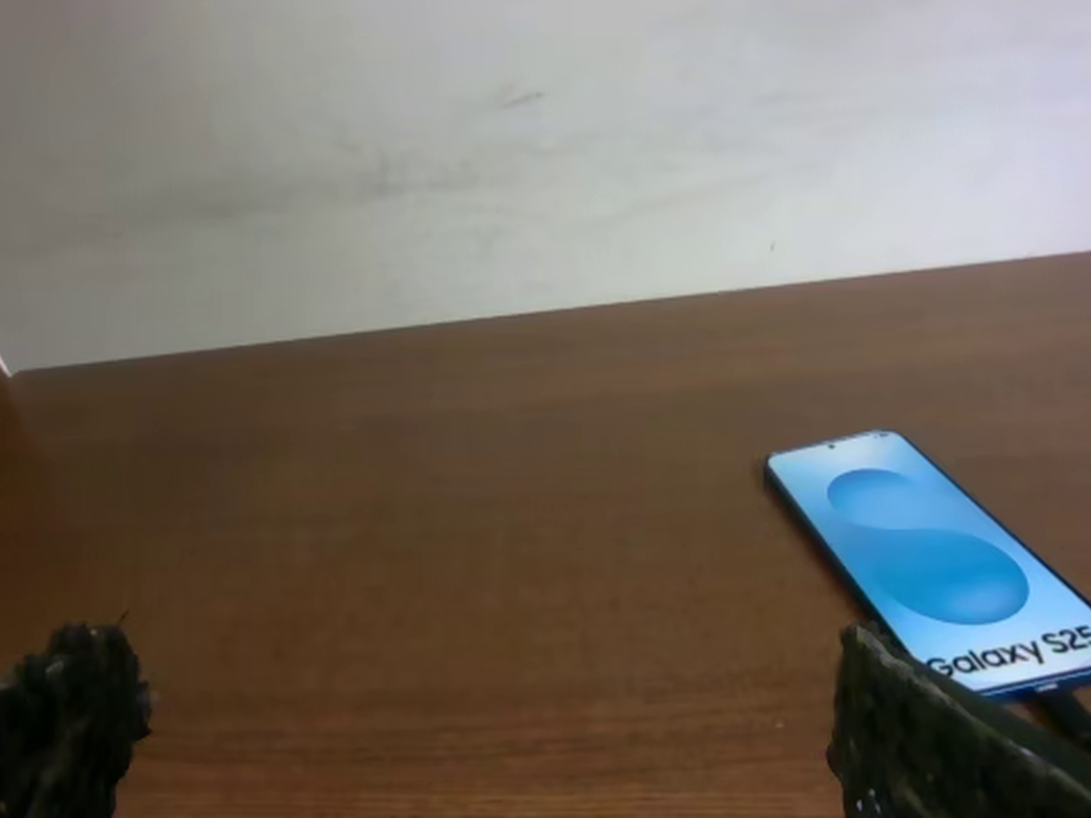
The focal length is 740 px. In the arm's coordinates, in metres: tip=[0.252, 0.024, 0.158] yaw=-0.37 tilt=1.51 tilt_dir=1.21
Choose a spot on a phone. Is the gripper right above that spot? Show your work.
Phone: pixel (983, 612)
Where the gripper would land: below the picture
Offset right in the picture ~ 0.163 m
Offset up in the picture ~ 0.142 m
Picture right, in the arm's axes = (cos(yaw), sin(yaw)) = (cos(-0.37), sin(-0.37)) = (0.932, -0.362)
Picture up, in the arm's axes = (-sin(yaw), cos(yaw)) = (0.362, 0.932)
Move = offset right * picture right + offset up * picture up = 0.163 * (0.932, -0.362) + 0.142 * (0.362, 0.932) = (0.203, 0.073) m
New position = tip + move = (0.252, 0.024) + (0.203, 0.073) = (0.455, 0.097) m
Length of the move = sqrt(0.203**2 + 0.073**2) = 0.216 m
Lined up (within 0.02 m)? 0.216 >= 0.02, so no
